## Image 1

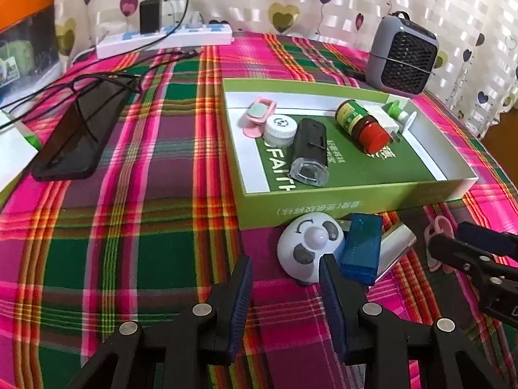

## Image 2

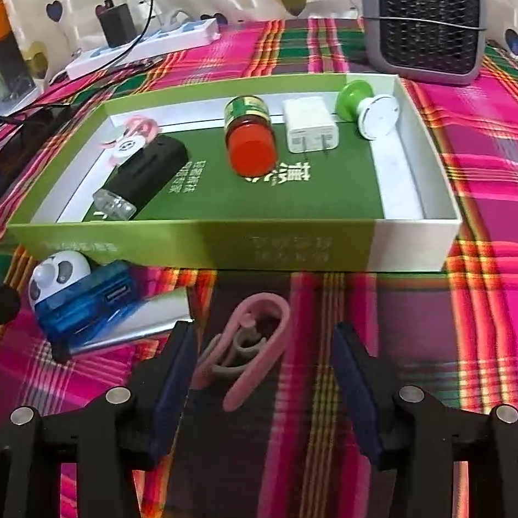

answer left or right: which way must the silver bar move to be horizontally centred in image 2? right
